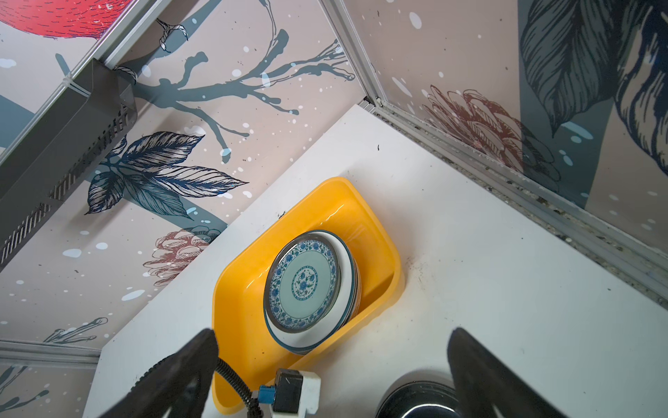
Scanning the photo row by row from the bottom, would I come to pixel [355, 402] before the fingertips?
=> yes
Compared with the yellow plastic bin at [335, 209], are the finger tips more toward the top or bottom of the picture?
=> bottom
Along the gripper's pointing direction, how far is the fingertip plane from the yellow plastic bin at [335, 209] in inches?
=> 14.6 inches
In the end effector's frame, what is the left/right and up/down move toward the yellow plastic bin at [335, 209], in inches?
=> right: 0.1 inches / down: 5.3 inches
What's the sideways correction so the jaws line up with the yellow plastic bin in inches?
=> right: 0.1 inches
